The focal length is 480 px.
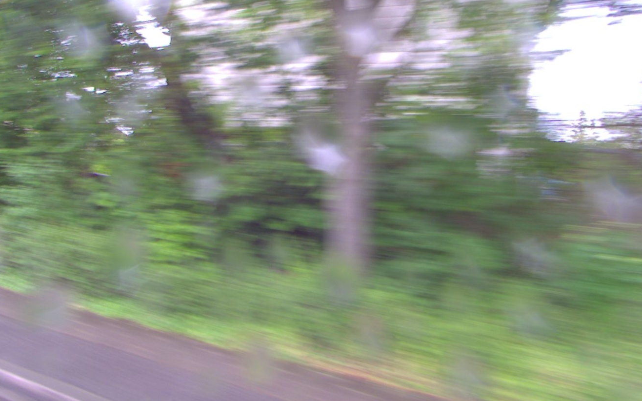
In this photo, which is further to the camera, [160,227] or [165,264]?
[160,227]

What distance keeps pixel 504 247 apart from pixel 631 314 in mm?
1706

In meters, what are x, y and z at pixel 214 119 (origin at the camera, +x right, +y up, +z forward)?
(-1.78, 1.29, 8.07)

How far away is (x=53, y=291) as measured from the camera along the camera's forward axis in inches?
274

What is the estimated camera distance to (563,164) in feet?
21.9

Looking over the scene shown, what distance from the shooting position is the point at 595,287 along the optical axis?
533 cm

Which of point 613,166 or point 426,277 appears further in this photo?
point 613,166

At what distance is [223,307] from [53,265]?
287 cm

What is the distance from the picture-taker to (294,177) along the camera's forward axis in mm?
6869

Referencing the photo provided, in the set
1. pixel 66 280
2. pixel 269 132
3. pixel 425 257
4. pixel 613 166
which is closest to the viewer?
pixel 425 257

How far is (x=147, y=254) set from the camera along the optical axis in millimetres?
7207

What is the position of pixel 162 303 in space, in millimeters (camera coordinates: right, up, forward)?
(-2040, -1269, 5979)

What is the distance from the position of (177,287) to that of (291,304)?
1627 millimetres

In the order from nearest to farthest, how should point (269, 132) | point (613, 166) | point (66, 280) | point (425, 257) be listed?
point (425, 257), point (66, 280), point (613, 166), point (269, 132)

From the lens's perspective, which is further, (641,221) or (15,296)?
(641,221)

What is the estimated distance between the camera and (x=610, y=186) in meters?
6.45

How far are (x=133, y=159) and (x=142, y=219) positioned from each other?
122cm

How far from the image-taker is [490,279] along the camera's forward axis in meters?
7.26

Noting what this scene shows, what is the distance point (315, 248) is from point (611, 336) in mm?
4045

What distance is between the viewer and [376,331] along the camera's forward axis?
5.58 metres

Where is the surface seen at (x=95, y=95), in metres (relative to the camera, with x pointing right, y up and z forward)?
(-3.08, 1.37, 6.51)

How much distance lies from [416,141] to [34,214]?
20.1 feet

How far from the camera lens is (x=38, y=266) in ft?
23.4
